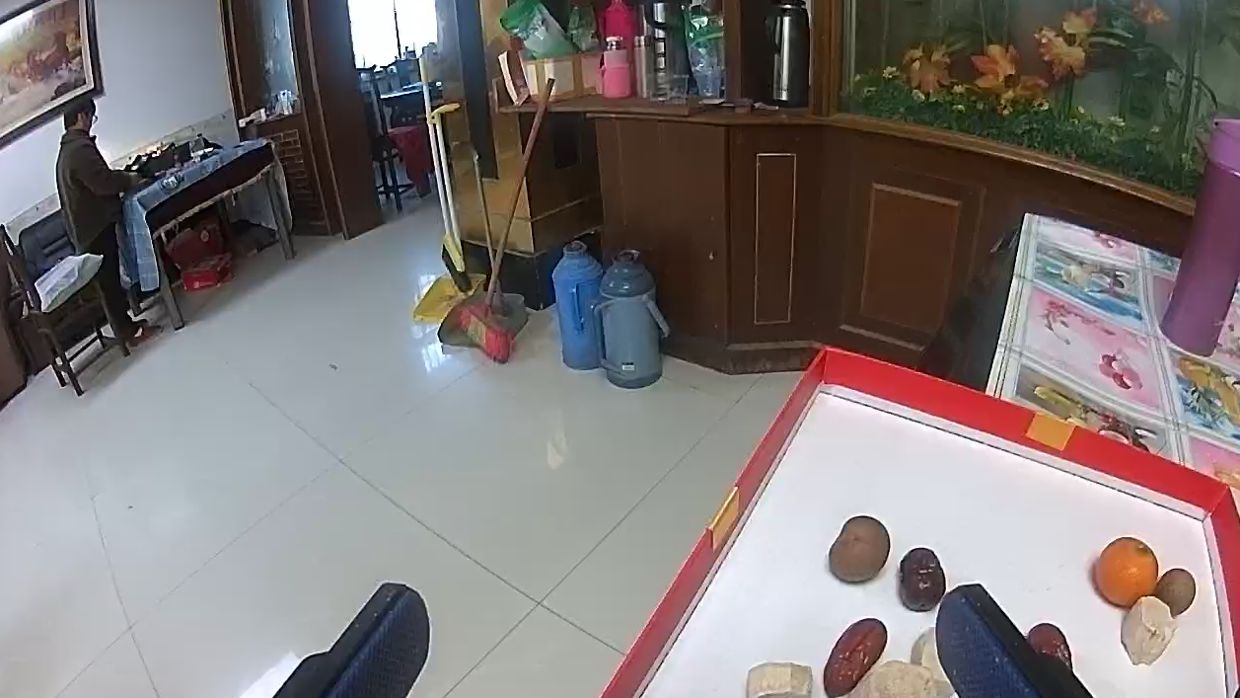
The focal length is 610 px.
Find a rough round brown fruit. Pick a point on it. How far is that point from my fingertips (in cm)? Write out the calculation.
Where the fingertips would meet: at (682, 569), depth ≈ 13.1 cm
Rough round brown fruit: at (862, 546), depth ≈ 22.5 cm
Forward = object depth − fingertip depth = 22.5 − 13.1 = 9.4 cm
Right of the fingertips ≈ 7.0 cm
Down from the fingertips ≈ 1.8 cm
Straight-line distance = √(forward² + right² + down²) = √(9.4² + 7.0² + 1.8²) = 11.9 cm
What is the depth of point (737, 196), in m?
1.459
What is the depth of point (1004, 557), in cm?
24.2
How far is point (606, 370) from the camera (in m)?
1.802
